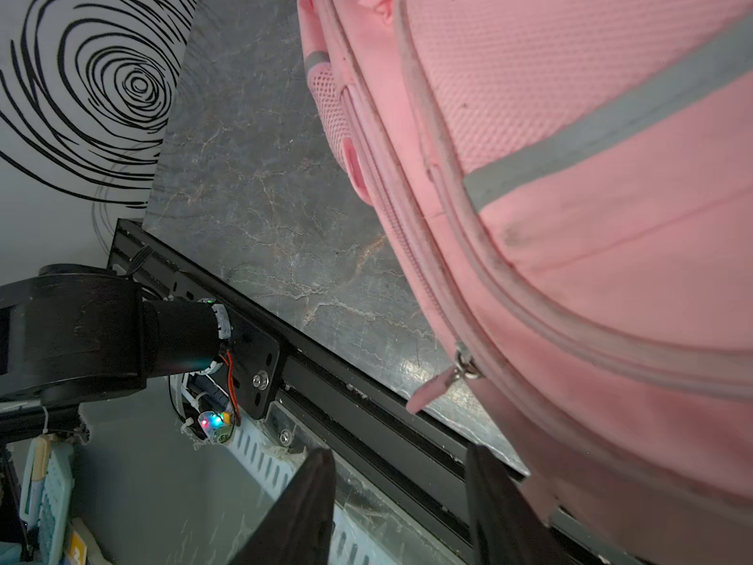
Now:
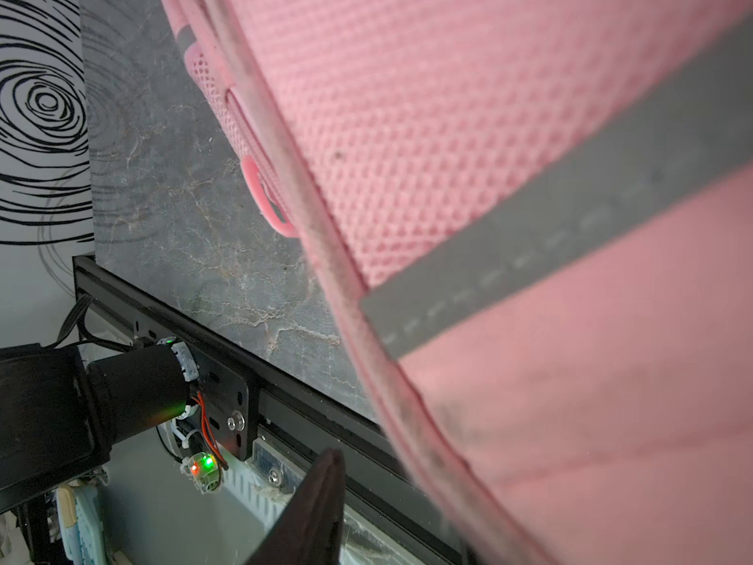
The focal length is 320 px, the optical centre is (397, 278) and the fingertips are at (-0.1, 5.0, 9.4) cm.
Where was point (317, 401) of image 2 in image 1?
[342, 369]
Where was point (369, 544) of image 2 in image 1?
[368, 504]
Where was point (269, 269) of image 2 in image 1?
[322, 251]
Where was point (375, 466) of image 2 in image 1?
[388, 431]
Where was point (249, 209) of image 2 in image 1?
[315, 200]
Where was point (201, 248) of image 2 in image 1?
[258, 227]
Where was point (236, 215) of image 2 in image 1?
[301, 204]
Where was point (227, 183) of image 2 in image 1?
[298, 177]
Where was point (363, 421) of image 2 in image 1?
[383, 389]
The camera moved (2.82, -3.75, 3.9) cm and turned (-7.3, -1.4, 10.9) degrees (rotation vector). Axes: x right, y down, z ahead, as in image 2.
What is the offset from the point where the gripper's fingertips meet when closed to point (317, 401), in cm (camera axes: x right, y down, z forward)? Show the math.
Match in image 1: (342, 369)
Lens distortion: small
Without the rotation = (342, 369) rotated by (7.3, 1.4, -10.9) degrees = (365, 334)
Parallax in y = 334 - 401 = -67 px
Pixels from centre = 334 - 278 = 56 px
Depth = (focal length * move down - pixels from centre * move ahead) / parallax = (320 * (-3.75) - 56 * 3.9) / (-67) = (-1200 - 218.4) / (-67) = -1418.4 / (-67) = 21.2 cm
Right of the camera ≈ -5.3 cm
Down from the camera ≈ 7.6 cm
Offset = (right, down, depth) - fingertips = (-5.3, 7.6, 21.2) - (-0.1, 5.0, 9.4) = (-5.2, 2.6, 11.8) cm
Between the fingers? no
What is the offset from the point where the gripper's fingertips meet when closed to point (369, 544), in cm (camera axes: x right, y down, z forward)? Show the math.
Match in image 1: (368, 504)
Lens distortion: small
Without the rotation = (368, 504) rotated by (7.3, 1.4, -10.9) degrees = (414, 448)
Parallax in y = 448 - 544 = -96 px
Pixels from centre = 448 - 278 = 170 px
Depth = (focal length * move down - pixels from centre * move ahead) / parallax = (320 * (-3.75) - 170 * 3.9) / (-96) = (-1200 - 663) / (-96) = -1863 / (-96) = 19.4 cm
Right of the camera ≈ -1.7 cm
Down from the camera ≈ 15.1 cm
Offset = (right, down, depth) - fingertips = (-1.7, 15.1, 19.4) - (-0.1, 5.0, 9.4) = (-1.6, 10.1, 10.0) cm
Between the fingers? no
